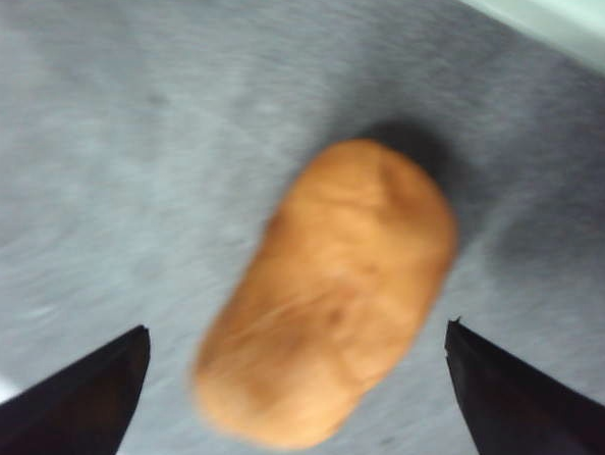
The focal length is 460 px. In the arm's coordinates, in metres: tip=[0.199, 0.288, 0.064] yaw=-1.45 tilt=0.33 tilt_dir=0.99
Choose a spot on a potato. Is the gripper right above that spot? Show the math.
Potato: pixel (325, 292)
Where the gripper would land: (301, 339)
Gap right in the image ≈ 0.007 m
Gap up in the image ≈ 0.015 m
Image right, in the arm's axes = (cos(yaw), sin(yaw)) = (cos(-1.45), sin(-1.45)) = (0.121, -0.993)
Image up, in the arm's axes = (-sin(yaw), cos(yaw)) = (0.993, 0.121)
Move = gap right · image right + gap up · image up = 0.007 · (0.121, -0.993) + 0.015 · (0.993, 0.121) = (0.016, -0.005) m
Target = tip + move = (0.199, 0.288) + (0.016, -0.005) = (0.215, 0.283) m
Distance to move = √(0.016² + (-0.005)²) = 0.017 m
Lined up (within 0.02 m)? 0.017 < 0.02, so yes
